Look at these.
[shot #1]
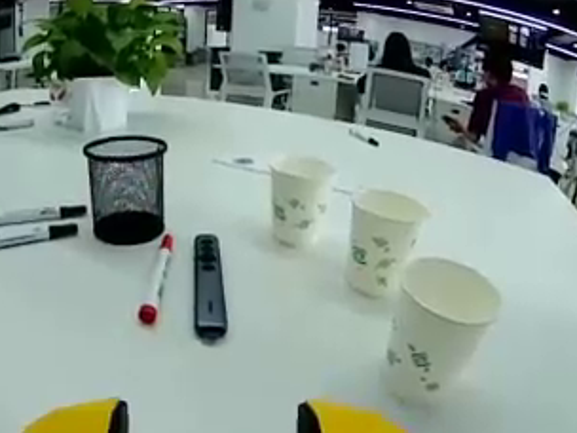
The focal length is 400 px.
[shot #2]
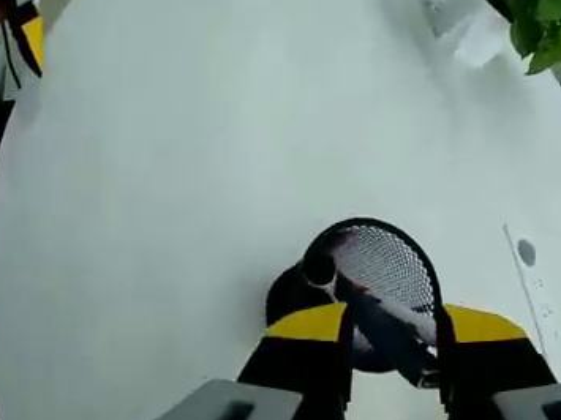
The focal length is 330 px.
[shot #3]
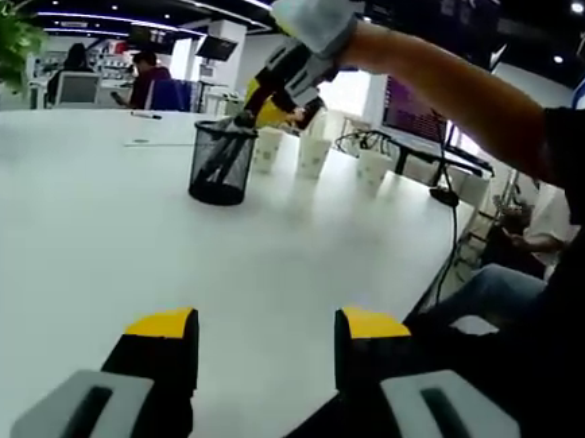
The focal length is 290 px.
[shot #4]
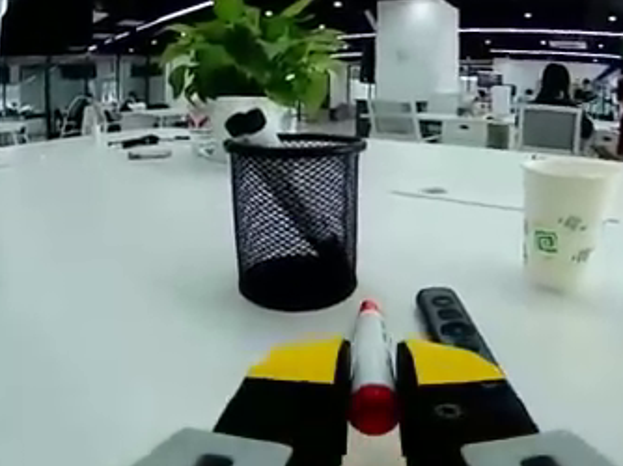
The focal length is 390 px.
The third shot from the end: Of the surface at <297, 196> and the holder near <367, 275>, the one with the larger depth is the surface at <297, 196>.
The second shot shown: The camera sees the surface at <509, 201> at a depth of 386 mm.
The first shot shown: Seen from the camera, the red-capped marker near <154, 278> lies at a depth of 331 mm.
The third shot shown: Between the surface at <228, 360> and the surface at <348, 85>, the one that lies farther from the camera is the surface at <348, 85>.
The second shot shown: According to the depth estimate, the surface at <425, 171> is 357 mm from the camera.
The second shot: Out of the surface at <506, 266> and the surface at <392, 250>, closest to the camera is the surface at <392, 250>.
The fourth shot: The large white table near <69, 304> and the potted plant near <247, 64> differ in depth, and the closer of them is the large white table.
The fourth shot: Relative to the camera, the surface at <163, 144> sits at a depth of 1074 mm.
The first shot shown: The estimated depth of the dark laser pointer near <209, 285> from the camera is 327 mm.
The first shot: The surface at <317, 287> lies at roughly 370 mm from the camera.
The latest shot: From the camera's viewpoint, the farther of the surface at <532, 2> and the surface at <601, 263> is the surface at <532, 2>.
